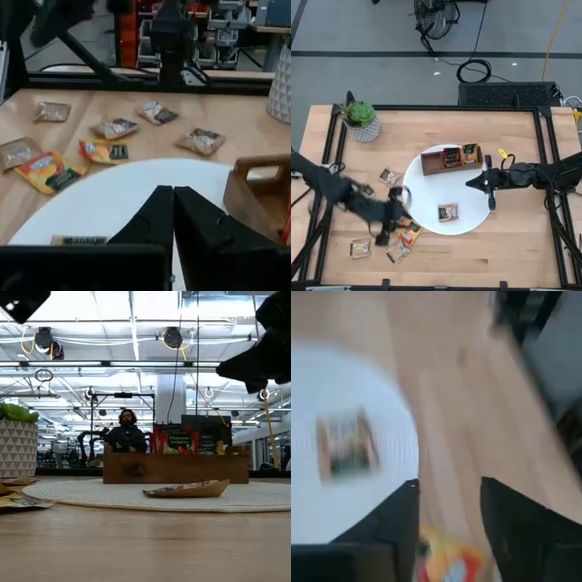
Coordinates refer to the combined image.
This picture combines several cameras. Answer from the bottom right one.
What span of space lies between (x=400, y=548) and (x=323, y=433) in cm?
27.2

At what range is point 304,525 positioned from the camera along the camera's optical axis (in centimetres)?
24.9

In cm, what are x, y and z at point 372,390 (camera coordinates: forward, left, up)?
(34.7, 8.6, 6.1)

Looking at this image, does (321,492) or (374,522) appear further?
(321,492)

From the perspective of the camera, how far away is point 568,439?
31.5cm

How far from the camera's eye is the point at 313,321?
16.29 inches

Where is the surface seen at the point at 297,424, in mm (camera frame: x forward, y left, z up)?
(309, 169, 14)

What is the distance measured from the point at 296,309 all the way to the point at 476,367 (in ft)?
1.034

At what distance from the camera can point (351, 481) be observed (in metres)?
0.278

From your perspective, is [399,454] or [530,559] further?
[399,454]

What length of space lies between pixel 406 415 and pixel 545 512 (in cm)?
27.1

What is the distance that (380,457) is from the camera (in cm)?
29.5

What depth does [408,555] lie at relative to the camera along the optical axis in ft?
0.252

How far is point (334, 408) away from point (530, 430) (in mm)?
250

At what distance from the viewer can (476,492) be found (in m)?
0.287

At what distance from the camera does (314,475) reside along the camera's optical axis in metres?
0.277

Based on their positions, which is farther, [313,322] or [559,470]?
[313,322]
